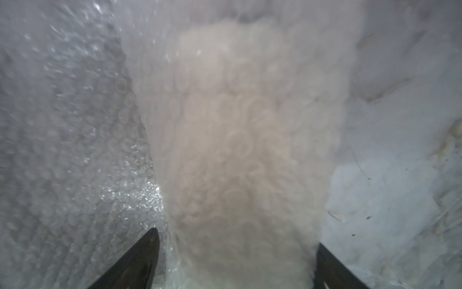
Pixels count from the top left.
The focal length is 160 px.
Fingertips: closer than 90 mm to the bubble wrap @ (80,200)?
Answer: No
